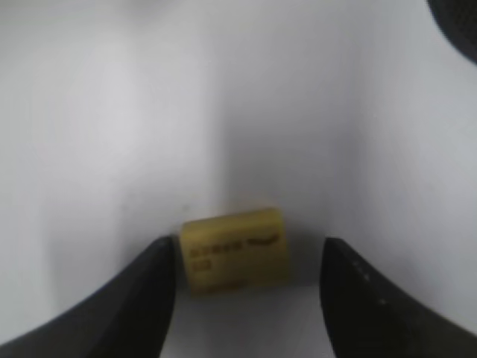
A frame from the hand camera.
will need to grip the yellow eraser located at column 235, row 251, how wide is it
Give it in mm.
23 millimeters
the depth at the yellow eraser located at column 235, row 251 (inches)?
4.6 inches
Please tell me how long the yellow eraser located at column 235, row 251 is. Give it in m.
0.033 meters
